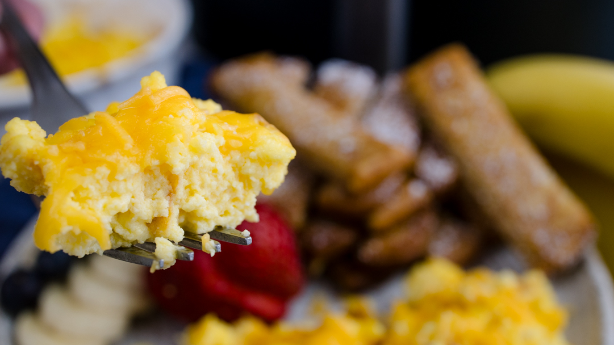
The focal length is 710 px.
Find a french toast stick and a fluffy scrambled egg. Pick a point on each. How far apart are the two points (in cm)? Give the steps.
French toast stick: pixel (499, 160), depth ≈ 24.9 cm
Fluffy scrambled egg: pixel (143, 169), depth ≈ 13.9 cm
Gap in the image plane ≈ 10.6 cm
Depth gap = 24.9 − 13.9 = 11.0 cm
Total distance = √(gap in the image plane² + depth gap²) = √(10.6² + 11.0²) = 15.3 cm
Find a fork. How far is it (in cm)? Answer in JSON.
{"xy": [71, 106], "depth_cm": 18.4}
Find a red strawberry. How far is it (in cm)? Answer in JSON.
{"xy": [236, 275], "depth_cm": 22.4}
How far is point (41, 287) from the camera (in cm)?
22.2
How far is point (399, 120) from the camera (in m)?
0.27
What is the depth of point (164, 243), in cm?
13.9
